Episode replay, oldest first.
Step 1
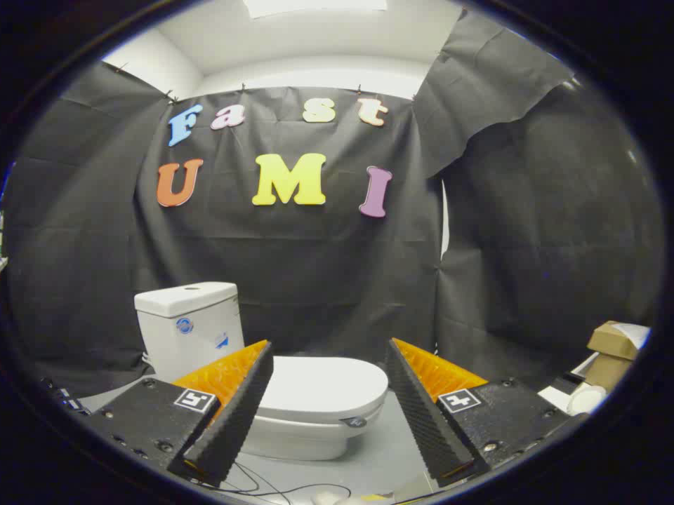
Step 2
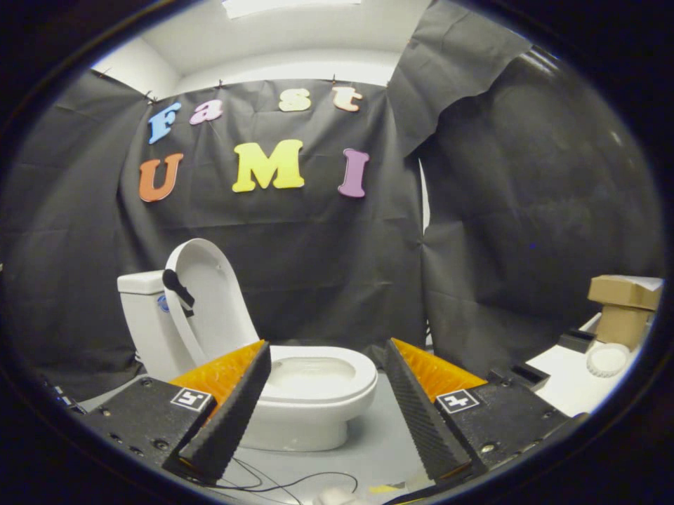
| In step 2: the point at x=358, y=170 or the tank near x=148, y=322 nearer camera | tank near x=148, y=322 |
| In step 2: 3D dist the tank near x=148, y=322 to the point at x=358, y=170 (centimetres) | 122.2 |
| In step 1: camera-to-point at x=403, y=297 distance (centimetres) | 117.2 |
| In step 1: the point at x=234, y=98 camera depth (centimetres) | 112.3 |
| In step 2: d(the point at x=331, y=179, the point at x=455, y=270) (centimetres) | 81.8 |
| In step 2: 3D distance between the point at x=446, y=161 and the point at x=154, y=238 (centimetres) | 162.1 |
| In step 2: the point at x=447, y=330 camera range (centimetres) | 82.9 |
